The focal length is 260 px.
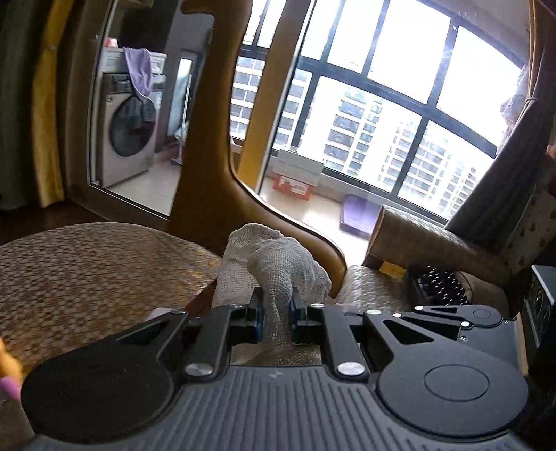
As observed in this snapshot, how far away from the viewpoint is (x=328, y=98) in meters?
2.094

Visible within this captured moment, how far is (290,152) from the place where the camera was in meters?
2.113

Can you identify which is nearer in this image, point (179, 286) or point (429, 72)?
point (179, 286)

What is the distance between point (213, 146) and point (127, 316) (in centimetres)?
54.8

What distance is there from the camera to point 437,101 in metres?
1.822

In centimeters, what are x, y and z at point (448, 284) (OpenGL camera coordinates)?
(46.1, -14.5, -56.9)

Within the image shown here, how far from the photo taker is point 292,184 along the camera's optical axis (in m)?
2.223

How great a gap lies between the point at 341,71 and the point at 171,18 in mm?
1515

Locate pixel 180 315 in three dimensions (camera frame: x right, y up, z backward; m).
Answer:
(-0.034, -0.031, -0.085)

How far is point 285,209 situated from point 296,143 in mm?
745

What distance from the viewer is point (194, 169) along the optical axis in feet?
2.500

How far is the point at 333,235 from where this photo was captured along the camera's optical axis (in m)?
1.890

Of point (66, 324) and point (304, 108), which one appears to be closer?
point (66, 324)

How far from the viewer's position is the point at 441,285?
55.1cm

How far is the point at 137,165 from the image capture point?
1.769 meters

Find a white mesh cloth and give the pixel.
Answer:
(278, 264)

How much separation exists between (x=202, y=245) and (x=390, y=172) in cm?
204.2

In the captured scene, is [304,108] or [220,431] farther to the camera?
[304,108]
